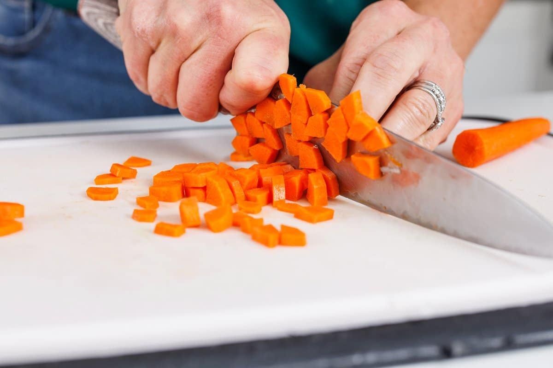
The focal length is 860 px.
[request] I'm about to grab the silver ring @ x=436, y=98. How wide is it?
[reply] Somewhere near 0.022 m.
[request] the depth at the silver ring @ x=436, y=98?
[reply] Approximately 0.394 m.
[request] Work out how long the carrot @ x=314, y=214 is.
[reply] close to 0.017 m
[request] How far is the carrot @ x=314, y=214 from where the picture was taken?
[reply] It's 0.356 m away.
